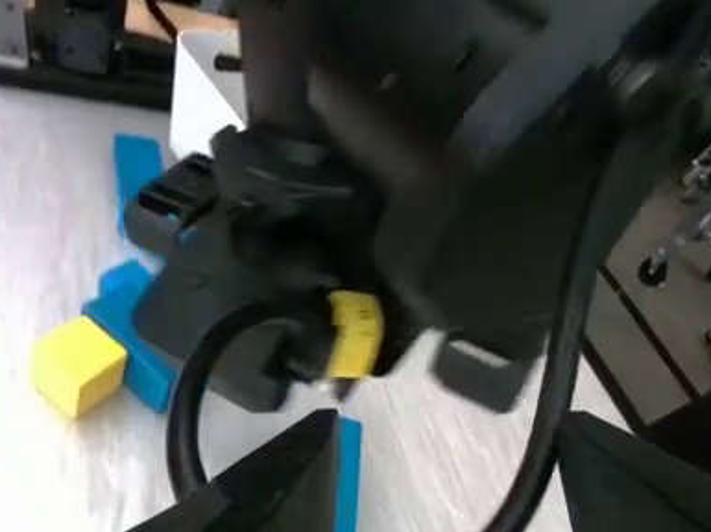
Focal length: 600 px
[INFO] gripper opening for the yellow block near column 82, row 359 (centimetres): 4.1
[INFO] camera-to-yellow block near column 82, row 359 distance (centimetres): 27.7
